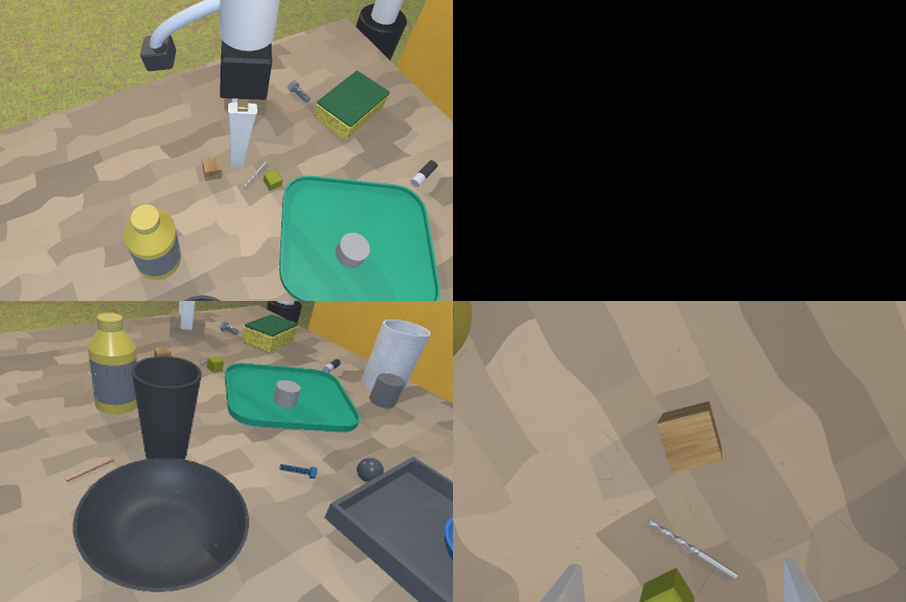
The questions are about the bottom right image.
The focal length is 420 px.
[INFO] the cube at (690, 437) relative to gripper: 0.001 metres right / 0.037 metres up / 0.052 metres forward
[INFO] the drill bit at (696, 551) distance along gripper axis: 0.072 metres
